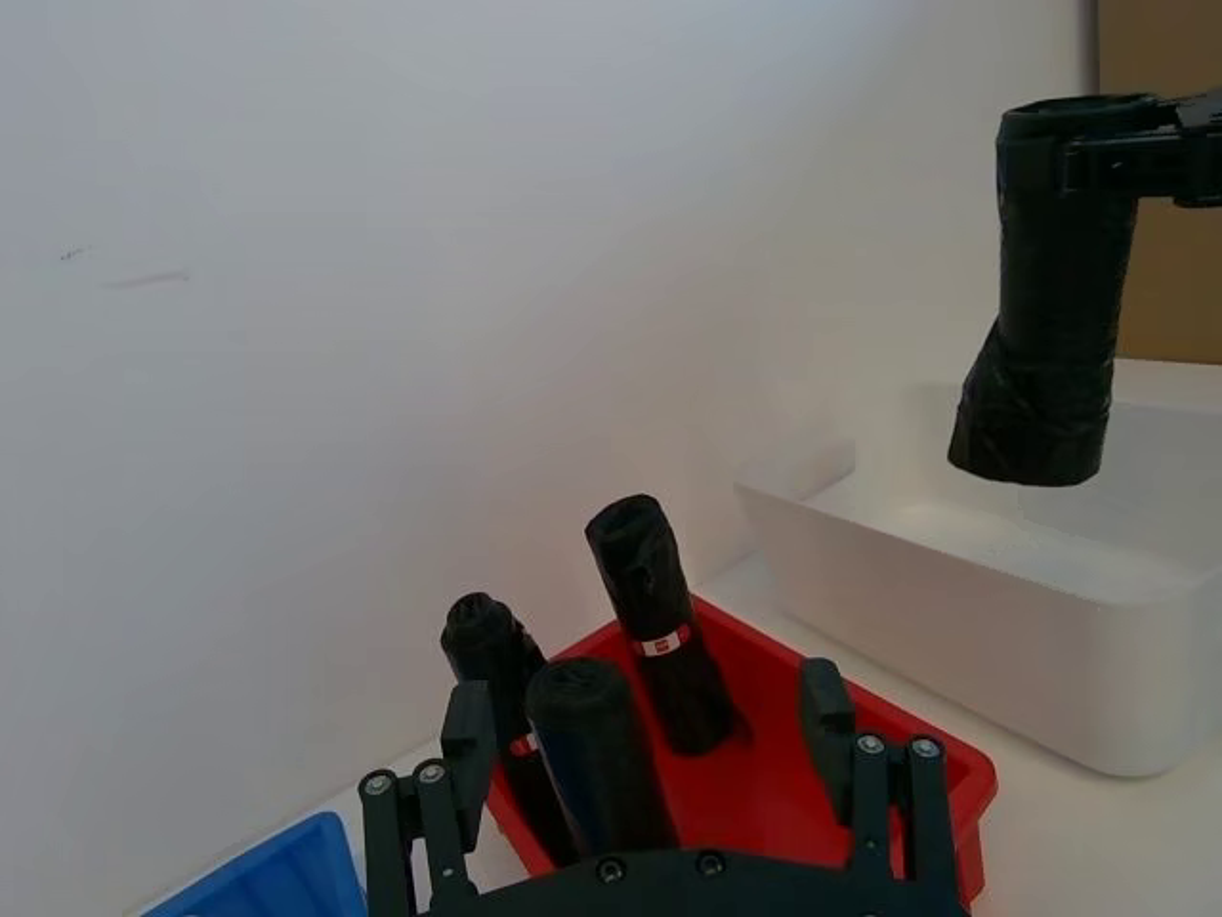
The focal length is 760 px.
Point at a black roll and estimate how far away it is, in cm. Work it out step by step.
Location: (631, 535)
Edges: (629, 638), (693, 613)
Span in pixels = √((693 - 629)² + (638 - 613)²) = 69 px
Real span ≈ 3.8 cm
Distance from the camera = focal length × real span / span in pixels = 760 × 3.8 / 69 = 41.9 cm
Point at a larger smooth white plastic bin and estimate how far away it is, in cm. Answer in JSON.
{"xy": [1054, 610], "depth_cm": 33.2}
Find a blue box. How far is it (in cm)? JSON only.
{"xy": [298, 874], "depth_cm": 38.7}
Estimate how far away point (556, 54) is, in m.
0.50
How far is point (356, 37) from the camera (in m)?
0.44
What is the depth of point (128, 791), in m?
0.45
